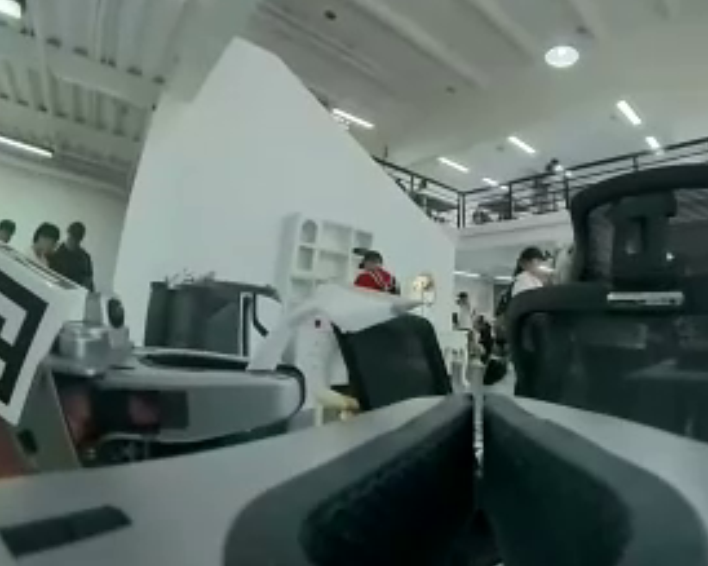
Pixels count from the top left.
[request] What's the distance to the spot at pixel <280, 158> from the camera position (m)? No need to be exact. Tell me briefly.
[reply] The spot at pixel <280, 158> sits 3.8m from the camera.
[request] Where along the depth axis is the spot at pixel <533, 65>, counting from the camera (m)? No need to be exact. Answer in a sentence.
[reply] The spot at pixel <533, 65> appears at a camera distance of 5.4m.
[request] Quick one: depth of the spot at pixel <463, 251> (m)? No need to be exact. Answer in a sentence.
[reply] Along the camera's viewing axis, the spot at pixel <463, 251> is 6.4m out.
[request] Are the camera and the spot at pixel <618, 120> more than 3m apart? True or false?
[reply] True.
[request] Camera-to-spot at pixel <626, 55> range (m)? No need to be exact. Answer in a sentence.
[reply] Looking through the camera, the spot at pixel <626, 55> is about 4.2m away.
